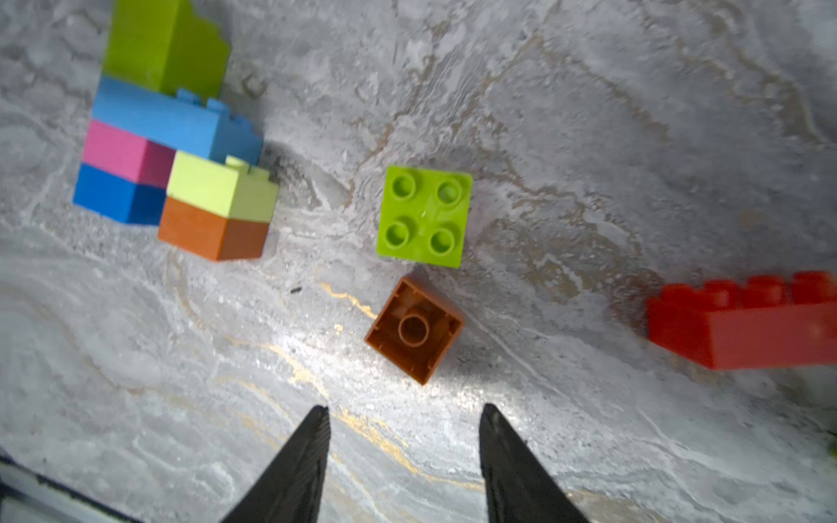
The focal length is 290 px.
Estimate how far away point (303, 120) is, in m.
0.151
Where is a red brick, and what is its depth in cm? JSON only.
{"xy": [742, 325], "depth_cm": 10.1}
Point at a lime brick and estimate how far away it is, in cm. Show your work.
Pixel: (423, 217)
Edges: (381, 209), (466, 222)
Size in pixels = √((466 − 381)² + (222 − 209)²) = 86 px
True size ≈ 3.1 cm
Distance from the camera = focal length × true size ÷ size in pixels = 290 × 3.1 ÷ 86 = 10.5 cm
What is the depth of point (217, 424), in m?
0.162
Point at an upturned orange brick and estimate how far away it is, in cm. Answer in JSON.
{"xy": [415, 330], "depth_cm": 12.9}
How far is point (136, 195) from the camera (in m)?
0.133
